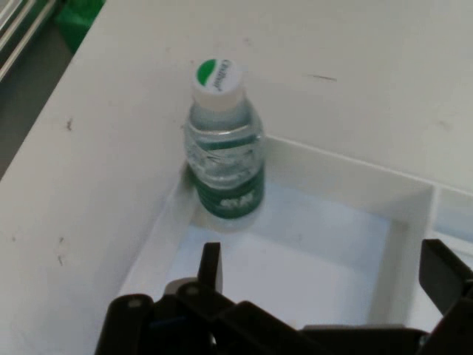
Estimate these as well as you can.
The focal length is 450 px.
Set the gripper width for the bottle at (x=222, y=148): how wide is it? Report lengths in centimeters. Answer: 5.7cm
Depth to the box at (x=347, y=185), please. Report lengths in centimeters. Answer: 39.1cm
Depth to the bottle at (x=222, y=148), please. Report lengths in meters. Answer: 0.303m
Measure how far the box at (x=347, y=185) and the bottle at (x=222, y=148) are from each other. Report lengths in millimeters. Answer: 141mm
